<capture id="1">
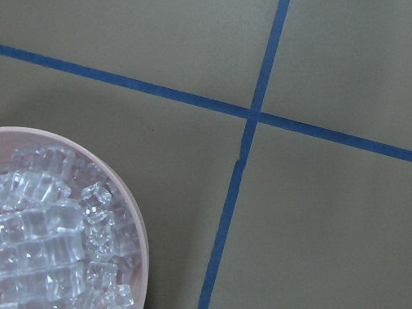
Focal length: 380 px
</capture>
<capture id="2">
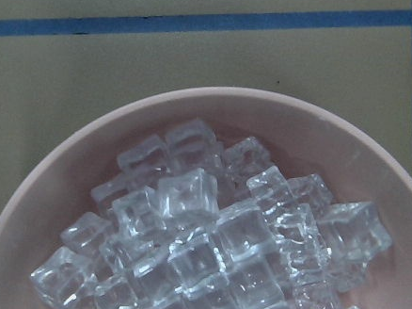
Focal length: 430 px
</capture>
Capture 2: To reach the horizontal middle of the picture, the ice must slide left.
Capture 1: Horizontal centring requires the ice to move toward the right.
